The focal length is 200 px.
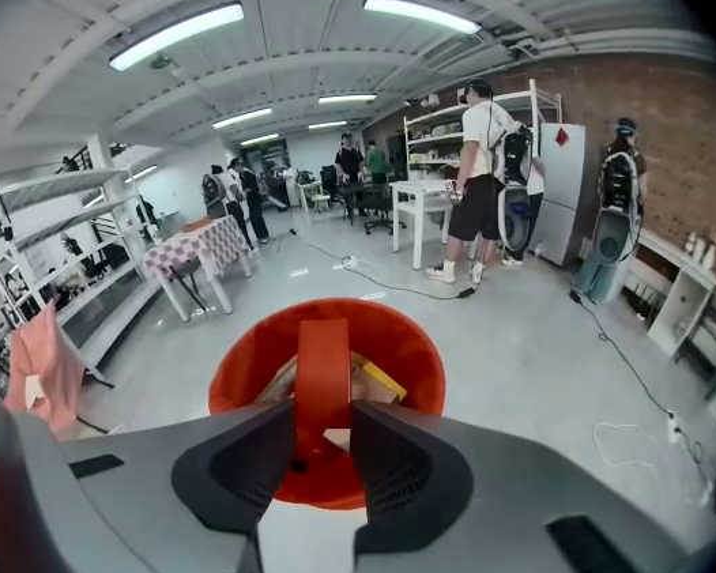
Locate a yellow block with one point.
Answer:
(377, 376)

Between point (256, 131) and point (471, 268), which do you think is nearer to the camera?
point (471, 268)

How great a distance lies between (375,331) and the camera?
0.22 m

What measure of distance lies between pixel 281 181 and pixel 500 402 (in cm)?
665.4

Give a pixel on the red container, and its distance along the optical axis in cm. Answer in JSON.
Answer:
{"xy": [242, 369], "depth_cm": 16.6}

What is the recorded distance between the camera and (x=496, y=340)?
1.19 metres

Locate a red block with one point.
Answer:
[321,354]

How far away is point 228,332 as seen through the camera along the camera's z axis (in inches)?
54.45

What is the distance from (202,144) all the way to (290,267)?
482.5 cm

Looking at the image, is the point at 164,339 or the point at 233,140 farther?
the point at 233,140

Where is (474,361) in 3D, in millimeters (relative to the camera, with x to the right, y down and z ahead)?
(679, 417, 1083)

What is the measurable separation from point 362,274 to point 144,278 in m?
3.25

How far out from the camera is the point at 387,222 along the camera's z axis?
3.06m

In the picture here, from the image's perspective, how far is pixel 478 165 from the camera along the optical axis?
1226 millimetres

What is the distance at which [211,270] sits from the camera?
133.7 centimetres

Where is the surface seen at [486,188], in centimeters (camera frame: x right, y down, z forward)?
(90.0, -67.5, 127.4)

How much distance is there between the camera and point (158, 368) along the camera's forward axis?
104.6 cm

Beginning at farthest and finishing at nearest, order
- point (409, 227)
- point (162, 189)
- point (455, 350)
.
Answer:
point (162, 189)
point (409, 227)
point (455, 350)

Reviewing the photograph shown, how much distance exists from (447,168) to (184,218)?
6.46 meters

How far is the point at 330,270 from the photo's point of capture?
84.11 inches
